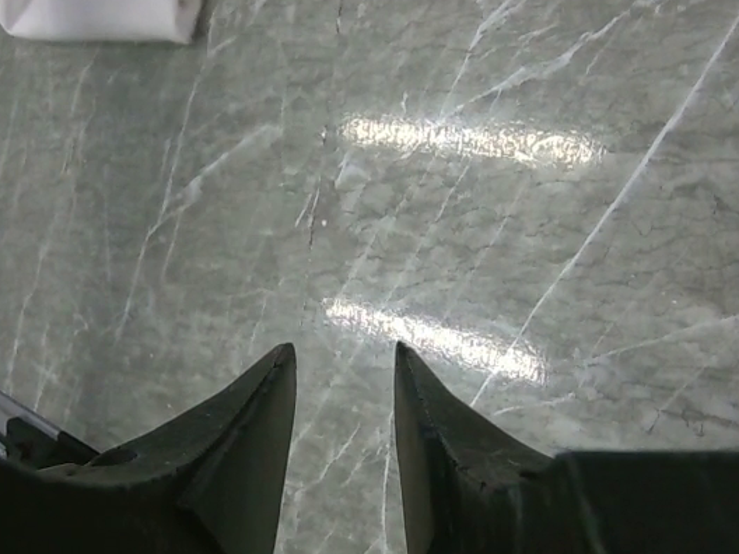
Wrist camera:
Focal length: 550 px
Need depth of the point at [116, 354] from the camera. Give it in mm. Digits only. 479
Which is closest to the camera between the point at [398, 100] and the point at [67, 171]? point at [398, 100]
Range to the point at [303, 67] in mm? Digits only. 352
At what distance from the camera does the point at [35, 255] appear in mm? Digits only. 534
